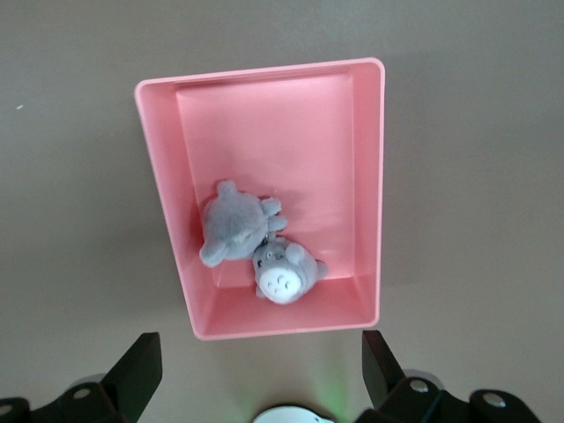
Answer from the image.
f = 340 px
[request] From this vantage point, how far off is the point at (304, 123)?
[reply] 43.5 cm
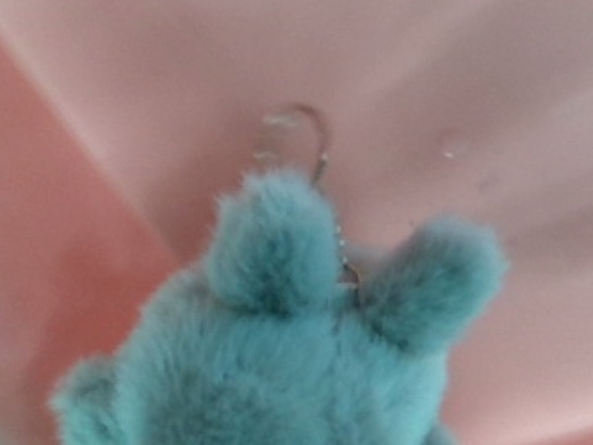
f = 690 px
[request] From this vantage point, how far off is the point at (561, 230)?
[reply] 22.9 cm
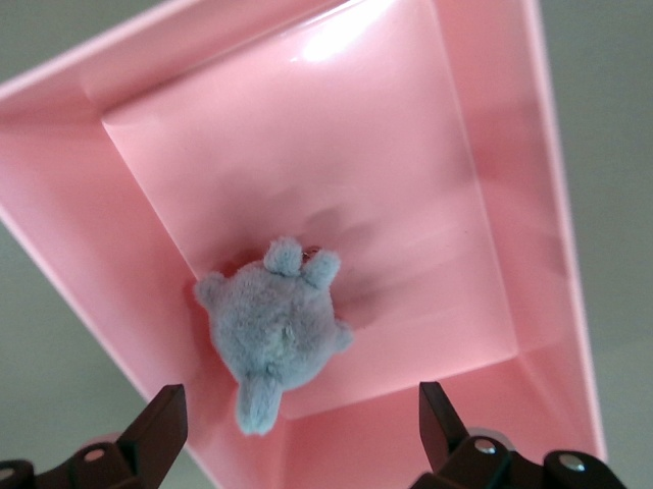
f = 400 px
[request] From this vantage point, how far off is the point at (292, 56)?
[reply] 23.6 cm
